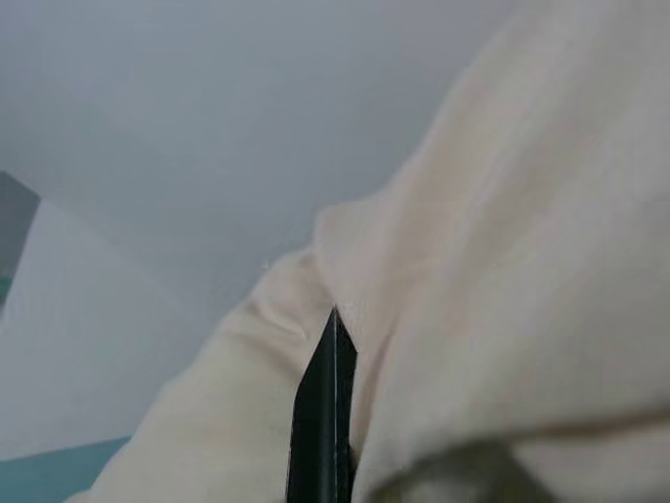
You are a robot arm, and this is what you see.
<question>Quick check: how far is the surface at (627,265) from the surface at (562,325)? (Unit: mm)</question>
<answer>around 15 millimeters</answer>
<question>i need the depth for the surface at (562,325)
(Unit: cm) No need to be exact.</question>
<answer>around 7 centimeters</answer>
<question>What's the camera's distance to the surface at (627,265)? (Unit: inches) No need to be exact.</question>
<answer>around 3 inches</answer>
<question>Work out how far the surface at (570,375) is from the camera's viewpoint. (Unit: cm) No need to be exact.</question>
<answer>around 7 centimeters</answer>
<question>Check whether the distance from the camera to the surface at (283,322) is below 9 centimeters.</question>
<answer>no</answer>
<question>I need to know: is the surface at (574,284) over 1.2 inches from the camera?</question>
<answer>yes</answer>
